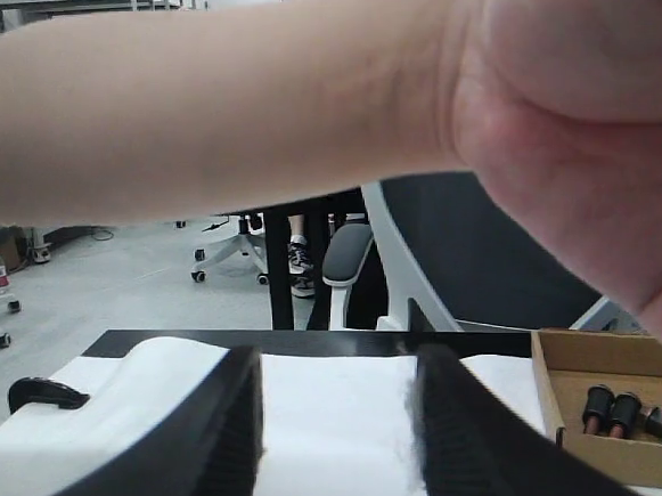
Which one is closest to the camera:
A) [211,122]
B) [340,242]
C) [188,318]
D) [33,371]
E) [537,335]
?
[211,122]

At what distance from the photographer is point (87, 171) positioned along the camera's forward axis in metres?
0.197

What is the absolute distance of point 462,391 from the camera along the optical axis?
0.311 feet

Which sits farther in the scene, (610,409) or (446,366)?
(610,409)

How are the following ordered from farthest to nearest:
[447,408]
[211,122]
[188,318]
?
[188,318]
[211,122]
[447,408]

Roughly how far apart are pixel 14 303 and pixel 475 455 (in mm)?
2916

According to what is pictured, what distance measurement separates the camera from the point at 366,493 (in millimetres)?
401

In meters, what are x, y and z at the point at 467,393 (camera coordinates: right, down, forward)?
(0.023, 0.024, 0.094)

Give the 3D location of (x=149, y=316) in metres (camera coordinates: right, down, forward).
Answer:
(-0.777, 0.293, 2.428)

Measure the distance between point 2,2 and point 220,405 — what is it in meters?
4.893

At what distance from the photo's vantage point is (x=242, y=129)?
0.577 ft

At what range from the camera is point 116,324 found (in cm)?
237.0

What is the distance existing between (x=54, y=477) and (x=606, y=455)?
398 mm

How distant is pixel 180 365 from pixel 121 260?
2.787 metres

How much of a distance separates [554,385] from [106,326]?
2.179m

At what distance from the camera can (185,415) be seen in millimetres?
87

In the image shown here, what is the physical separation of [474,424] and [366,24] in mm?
115

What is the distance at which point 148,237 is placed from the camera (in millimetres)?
3523

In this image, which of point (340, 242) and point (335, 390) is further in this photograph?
point (340, 242)

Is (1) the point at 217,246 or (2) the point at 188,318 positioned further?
(1) the point at 217,246

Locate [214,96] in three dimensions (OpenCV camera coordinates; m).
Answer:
(-0.036, -0.047, 0.174)

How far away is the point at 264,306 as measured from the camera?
8.125ft

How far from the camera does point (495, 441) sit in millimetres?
80
